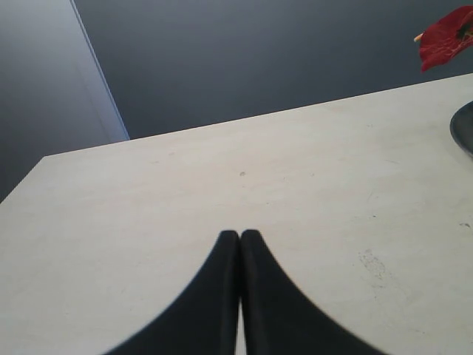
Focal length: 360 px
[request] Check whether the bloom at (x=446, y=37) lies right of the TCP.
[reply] yes
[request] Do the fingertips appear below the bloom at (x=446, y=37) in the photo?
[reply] yes
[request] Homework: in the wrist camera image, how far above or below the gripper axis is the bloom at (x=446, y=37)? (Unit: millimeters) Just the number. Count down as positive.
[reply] -56
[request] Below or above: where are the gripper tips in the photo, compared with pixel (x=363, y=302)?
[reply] above
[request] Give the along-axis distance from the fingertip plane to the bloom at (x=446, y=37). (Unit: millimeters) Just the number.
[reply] 362
